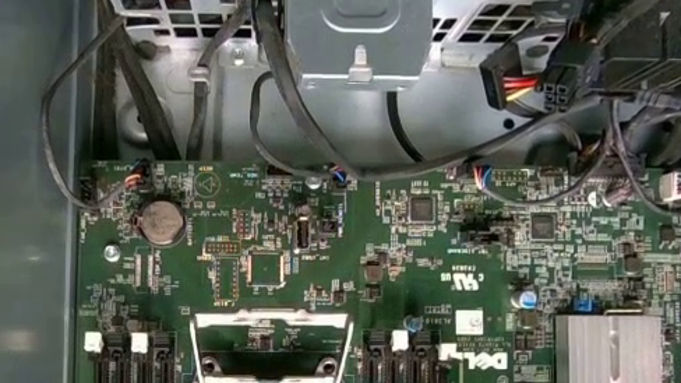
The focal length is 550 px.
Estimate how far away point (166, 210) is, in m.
0.26
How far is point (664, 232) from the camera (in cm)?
26.1
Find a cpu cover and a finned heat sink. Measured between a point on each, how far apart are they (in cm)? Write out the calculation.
Cpu cover: at (270, 319), depth: about 26.0 cm
Finned heat sink: at (609, 362), depth: about 24.8 cm
Offset across the image: about 15.5 cm
Depth offset = 26.0 - 24.8 = 1.2 cm
Straight-line distance = sqrt(offset across the image^2 + depth offset^2) = sqrt(15.5^2 + 1.2^2) = 15.5 cm
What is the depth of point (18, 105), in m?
0.20
